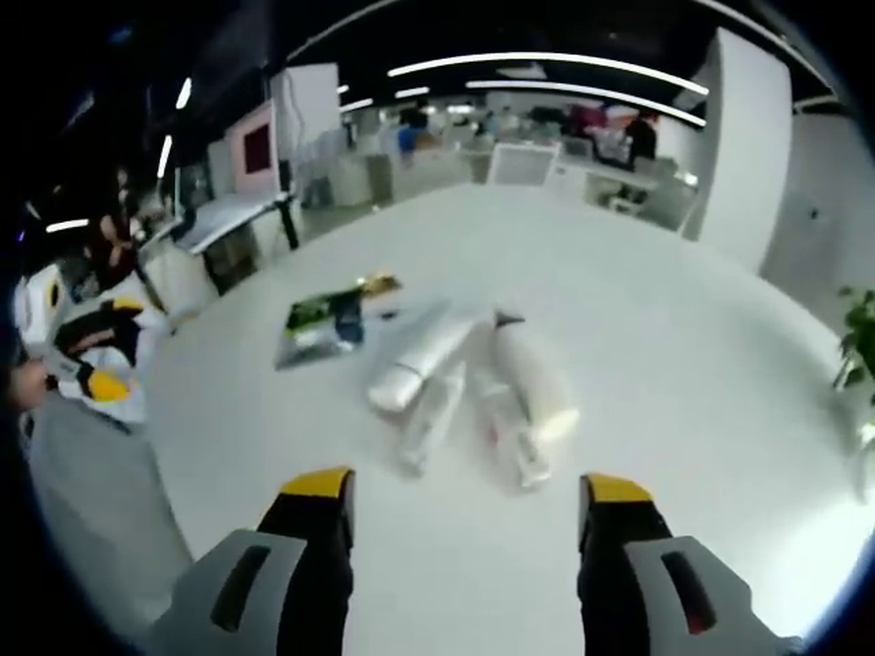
[request] How far off is the white tube at (435, 410) from whoever took this picture? (in inches) Round it.
[reply] Around 9 in
[request] the white tube at (435, 410) broader than 3 in
(yes/no)
[reply] No
